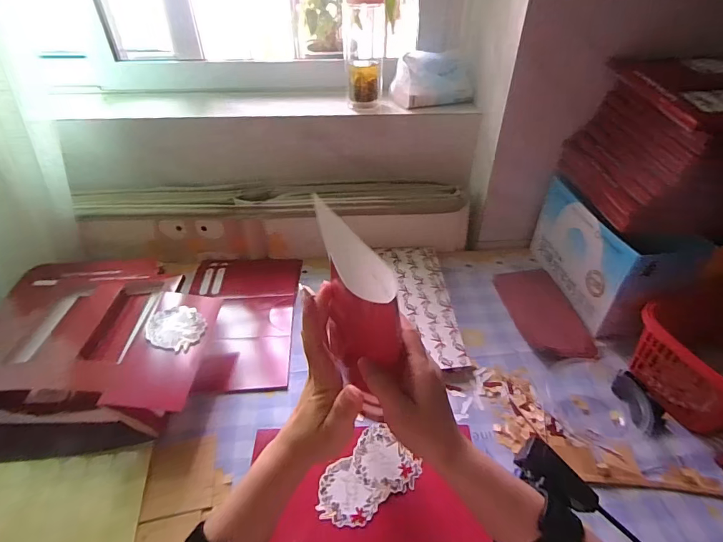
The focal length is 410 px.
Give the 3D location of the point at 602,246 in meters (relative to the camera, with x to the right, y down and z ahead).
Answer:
(0.341, -0.035, 0.568)

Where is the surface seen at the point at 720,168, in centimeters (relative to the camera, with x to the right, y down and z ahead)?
(50.0, -14.3, 55.3)

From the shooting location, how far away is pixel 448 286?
0.69 m

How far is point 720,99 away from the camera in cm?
48.2

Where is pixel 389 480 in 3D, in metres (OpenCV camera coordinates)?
(0.032, 0.234, 0.457)

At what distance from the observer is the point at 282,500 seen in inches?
13.24

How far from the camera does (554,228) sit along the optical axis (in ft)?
2.23

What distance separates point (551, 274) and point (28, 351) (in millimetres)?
805

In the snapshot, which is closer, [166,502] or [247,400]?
[166,502]

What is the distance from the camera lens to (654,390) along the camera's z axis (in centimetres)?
53.3

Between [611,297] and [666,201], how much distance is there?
19.8cm

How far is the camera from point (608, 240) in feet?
1.81

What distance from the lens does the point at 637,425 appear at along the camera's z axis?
497 mm

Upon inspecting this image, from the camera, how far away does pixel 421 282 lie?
0.69 m

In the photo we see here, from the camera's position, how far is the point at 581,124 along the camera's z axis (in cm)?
63.5

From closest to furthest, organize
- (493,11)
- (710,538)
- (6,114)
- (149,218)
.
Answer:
(710,538)
(6,114)
(493,11)
(149,218)

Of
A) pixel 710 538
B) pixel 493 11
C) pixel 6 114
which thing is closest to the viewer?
pixel 710 538

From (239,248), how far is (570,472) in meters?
0.61

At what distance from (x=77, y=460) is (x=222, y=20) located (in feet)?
3.11

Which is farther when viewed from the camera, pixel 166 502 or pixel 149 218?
pixel 149 218

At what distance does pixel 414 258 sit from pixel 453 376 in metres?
0.25

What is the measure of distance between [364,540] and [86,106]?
72.2 centimetres

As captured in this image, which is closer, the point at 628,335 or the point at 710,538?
the point at 710,538
